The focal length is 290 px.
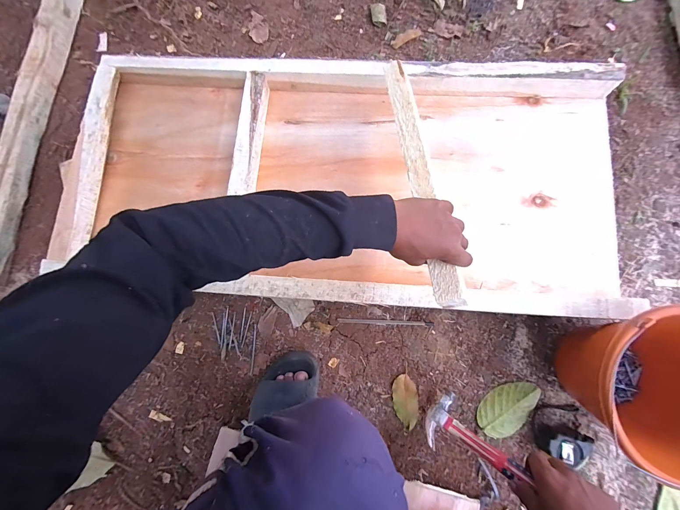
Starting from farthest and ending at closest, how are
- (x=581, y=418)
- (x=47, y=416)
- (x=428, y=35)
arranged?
(x=428, y=35), (x=581, y=418), (x=47, y=416)

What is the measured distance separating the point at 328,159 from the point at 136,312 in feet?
1.68

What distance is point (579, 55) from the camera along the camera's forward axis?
2.388ft

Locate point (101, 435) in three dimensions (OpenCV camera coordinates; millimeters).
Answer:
(-476, 361, 582)

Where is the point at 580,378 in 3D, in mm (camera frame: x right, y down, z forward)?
(460, 236, 557)

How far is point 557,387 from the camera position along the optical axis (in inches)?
22.79

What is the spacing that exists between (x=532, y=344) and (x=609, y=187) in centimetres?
35.5

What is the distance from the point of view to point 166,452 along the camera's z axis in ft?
1.88

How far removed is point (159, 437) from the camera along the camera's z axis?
1.897 ft

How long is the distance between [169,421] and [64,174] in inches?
22.30

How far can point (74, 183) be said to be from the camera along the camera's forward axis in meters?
0.59

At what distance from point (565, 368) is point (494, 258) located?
10.53 inches

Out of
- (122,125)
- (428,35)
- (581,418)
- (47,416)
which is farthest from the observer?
(428,35)

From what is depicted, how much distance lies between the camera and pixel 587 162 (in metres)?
0.60

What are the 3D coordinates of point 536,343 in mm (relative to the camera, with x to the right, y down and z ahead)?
(401, 180, 593)

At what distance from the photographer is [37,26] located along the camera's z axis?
688 mm

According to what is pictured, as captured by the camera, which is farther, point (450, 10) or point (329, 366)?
point (450, 10)

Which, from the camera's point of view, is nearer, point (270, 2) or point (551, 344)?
point (551, 344)

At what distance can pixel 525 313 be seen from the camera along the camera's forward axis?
0.51m

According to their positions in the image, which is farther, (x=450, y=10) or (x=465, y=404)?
(x=450, y=10)

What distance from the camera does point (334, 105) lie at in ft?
2.17

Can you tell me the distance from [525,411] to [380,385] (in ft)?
0.93

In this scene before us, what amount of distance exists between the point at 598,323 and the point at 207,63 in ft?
3.17
